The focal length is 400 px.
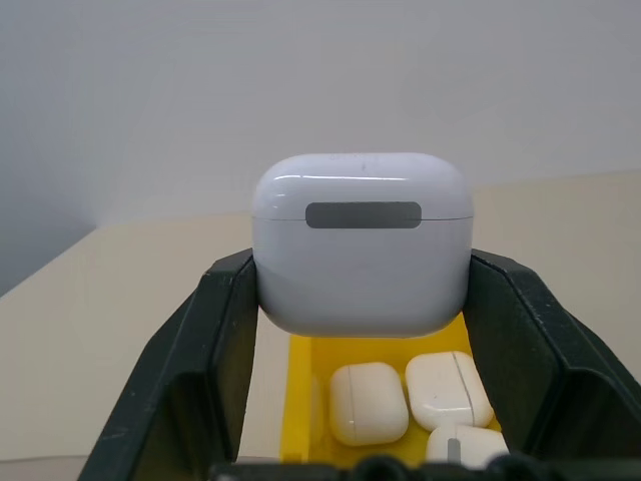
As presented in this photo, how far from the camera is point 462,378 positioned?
0.207 m

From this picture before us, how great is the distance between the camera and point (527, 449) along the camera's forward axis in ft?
0.216

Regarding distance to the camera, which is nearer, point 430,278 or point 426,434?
point 430,278

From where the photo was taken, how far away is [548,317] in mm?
65

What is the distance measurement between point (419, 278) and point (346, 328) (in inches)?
0.80

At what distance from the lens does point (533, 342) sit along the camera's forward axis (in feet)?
0.211

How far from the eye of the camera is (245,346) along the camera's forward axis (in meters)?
0.083

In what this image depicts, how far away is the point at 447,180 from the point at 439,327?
0.034 metres

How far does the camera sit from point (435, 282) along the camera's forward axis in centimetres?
8.6

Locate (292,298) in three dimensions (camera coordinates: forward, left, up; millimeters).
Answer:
(89, 6, -13)

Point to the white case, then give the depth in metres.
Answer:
(363, 244), 0.084 metres

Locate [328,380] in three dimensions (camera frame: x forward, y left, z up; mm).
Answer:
(237, -4, -83)

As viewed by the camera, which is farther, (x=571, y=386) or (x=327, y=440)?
(x=327, y=440)

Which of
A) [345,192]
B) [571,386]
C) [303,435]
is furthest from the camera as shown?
[303,435]

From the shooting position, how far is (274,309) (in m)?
0.091

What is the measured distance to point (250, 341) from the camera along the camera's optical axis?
8.8 cm

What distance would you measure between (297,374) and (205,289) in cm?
13.3
